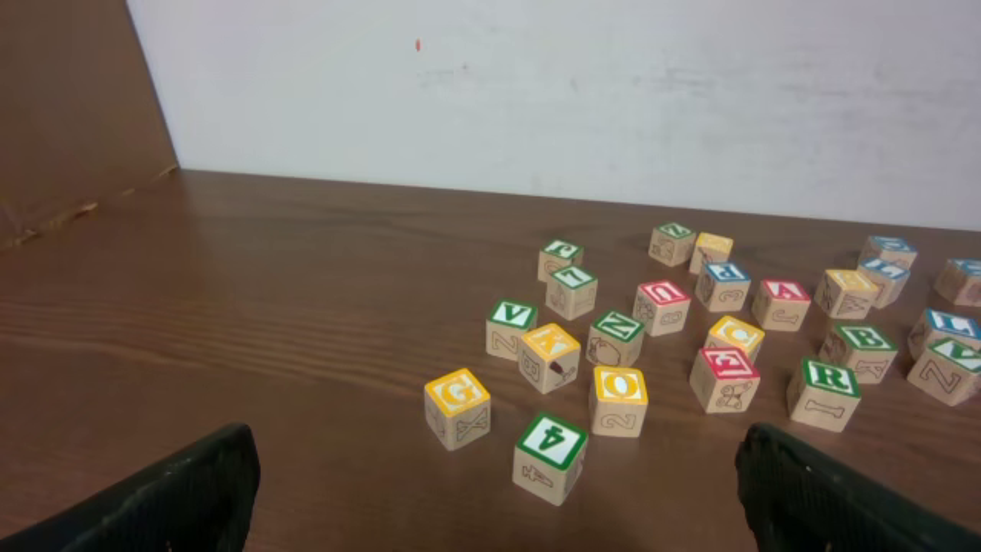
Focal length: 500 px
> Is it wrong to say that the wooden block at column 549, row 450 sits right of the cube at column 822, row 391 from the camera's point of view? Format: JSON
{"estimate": "yes"}
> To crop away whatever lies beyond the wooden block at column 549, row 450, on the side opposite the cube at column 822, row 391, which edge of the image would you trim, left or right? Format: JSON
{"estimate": "left"}
